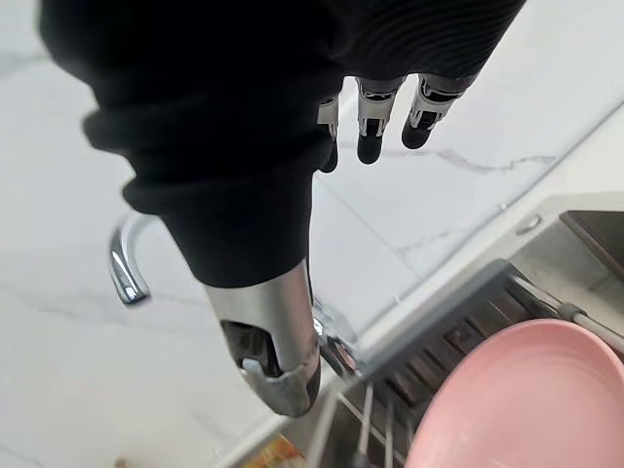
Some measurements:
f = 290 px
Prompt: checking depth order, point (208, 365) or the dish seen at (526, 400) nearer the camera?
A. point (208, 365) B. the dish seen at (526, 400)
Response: B.

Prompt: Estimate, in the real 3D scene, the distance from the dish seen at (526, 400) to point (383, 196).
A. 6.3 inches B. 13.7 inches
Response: B.

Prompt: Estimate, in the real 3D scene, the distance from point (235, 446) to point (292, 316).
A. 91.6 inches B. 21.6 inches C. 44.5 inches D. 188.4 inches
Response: B.

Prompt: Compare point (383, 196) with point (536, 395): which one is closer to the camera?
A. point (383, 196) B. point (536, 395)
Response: B.

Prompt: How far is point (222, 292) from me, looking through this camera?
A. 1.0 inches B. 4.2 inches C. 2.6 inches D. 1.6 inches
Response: C.

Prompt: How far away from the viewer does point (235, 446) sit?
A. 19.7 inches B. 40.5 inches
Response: A.

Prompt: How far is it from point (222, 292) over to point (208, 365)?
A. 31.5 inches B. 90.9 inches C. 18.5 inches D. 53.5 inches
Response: C.

